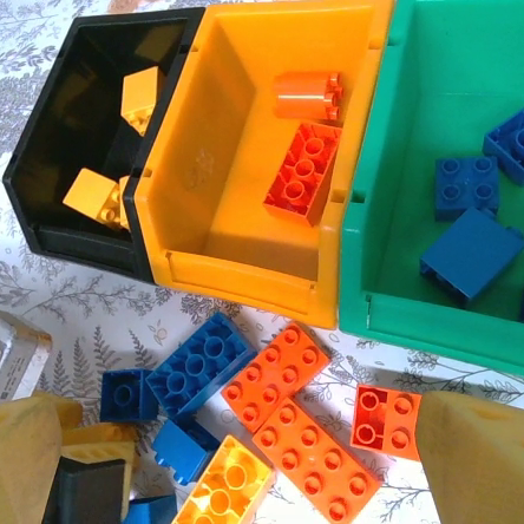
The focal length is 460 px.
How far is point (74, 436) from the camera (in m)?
0.270
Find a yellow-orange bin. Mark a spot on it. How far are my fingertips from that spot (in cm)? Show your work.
Where the fingertips would meet: pixel (238, 416), depth ≈ 9.3 cm
Yellow-orange bin: pixel (214, 243), depth ≈ 32.4 cm
Ahead = object depth − fingertip depth = 32.4 − 9.3 = 23.1 cm
Right of the fingertips ≈ -1.4 cm
Down from the fingertips ≈ -3.3 cm
Distance = √(ahead² + right² + down²) = √(23.1² + (-1.4)² + (-3.3)²) = 23.4 cm
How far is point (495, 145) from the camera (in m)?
0.250
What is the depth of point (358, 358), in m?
0.267
